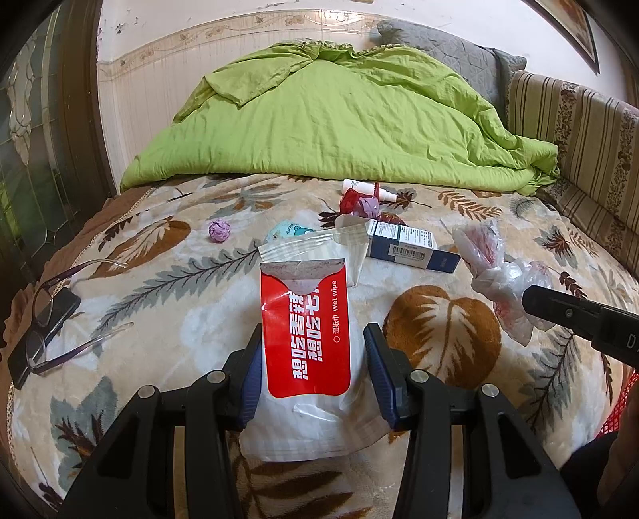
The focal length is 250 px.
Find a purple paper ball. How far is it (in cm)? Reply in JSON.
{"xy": [220, 230], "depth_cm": 28.5}
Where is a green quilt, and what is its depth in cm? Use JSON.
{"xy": [340, 120], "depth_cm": 49.5}
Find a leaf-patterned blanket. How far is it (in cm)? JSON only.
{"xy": [168, 304], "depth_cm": 20.7}
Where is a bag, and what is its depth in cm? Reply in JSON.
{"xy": [499, 276], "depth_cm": 12.3}
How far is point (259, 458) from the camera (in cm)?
8.1
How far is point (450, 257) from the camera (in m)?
0.244
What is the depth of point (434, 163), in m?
0.504
